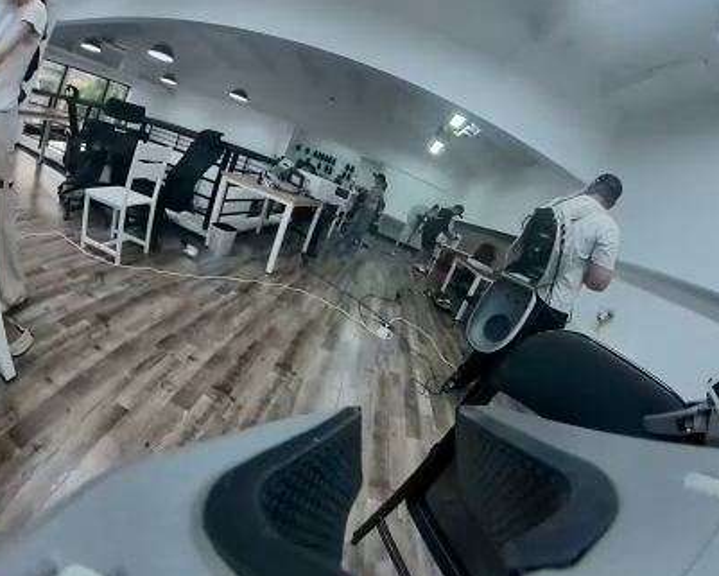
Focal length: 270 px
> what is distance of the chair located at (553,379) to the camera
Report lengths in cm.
42.5 centimeters
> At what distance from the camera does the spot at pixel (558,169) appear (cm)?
228.1 centimeters
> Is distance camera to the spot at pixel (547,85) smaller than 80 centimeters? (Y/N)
N
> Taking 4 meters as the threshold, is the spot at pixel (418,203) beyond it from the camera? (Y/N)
Y
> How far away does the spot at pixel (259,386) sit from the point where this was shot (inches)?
52.9 inches
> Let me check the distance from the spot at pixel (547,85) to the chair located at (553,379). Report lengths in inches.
125.1 inches
